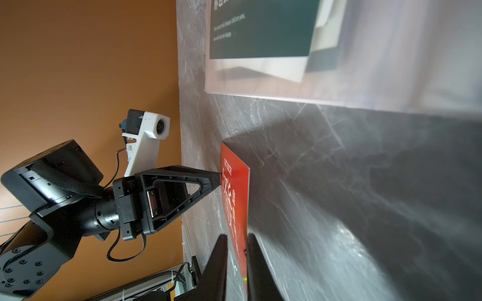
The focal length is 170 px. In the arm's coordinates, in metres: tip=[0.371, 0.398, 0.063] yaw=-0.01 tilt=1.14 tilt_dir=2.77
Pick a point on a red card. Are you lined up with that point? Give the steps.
Red card: at (231, 191)
Going straight down, the gripper lands at: (298, 222)
Gap right in the image ≈ -0.060 m
Gap up in the image ≈ 0.002 m
Image right, in the arm's axes = (cos(yaw), sin(yaw)) = (cos(-0.01), sin(-0.01)) = (1.000, -0.010)
Image up, in the arm's axes = (-sin(yaw), cos(yaw)) = (0.010, 1.000)
Move = gap right * image right + gap up * image up = -0.060 * (1.000, -0.010) + 0.002 * (0.010, 1.000) = (-0.060, 0.003) m
Target = tip + move = (0.371, 0.398) + (-0.060, 0.003) = (0.311, 0.401) m
Distance to move = sqrt((-0.060)^2 + 0.003^2) = 0.060 m
Lined up (within 0.02 m)? 0.060 >= 0.02, so no
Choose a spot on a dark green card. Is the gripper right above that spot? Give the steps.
Dark green card: at (256, 28)
Going straight down, the gripper lands at: (298, 222)
Gap right in the image ≈ -0.016 m
Gap up in the image ≈ 0.117 m
Image right, in the arm's axes = (cos(yaw), sin(yaw)) = (cos(-0.01), sin(-0.01)) = (1.000, -0.010)
Image up, in the arm's axes = (-sin(yaw), cos(yaw)) = (0.010, 1.000)
Move = gap right * image right + gap up * image up = -0.016 * (1.000, -0.010) + 0.117 * (0.010, 1.000) = (-0.015, 0.117) m
Target = tip + move = (0.371, 0.398) + (-0.015, 0.117) = (0.356, 0.515) m
Distance to move = sqrt((-0.015)^2 + 0.117^2) = 0.118 m
Lined up (within 0.02 m)? 0.118 >= 0.02, so no
